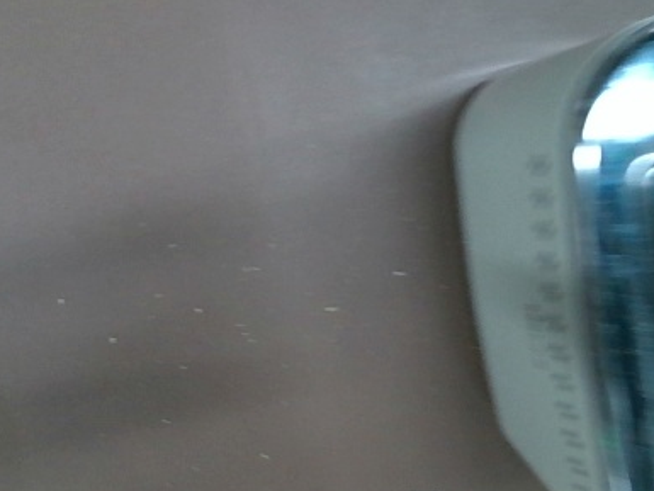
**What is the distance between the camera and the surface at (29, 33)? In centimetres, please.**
about 38.9 centimetres

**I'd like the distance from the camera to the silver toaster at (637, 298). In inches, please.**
about 9.8 inches

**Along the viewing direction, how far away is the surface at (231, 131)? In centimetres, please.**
about 40.6 centimetres

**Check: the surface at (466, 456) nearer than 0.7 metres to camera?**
yep

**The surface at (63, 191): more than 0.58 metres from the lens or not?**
nope

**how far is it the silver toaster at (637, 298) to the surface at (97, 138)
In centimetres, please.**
about 30.9 centimetres

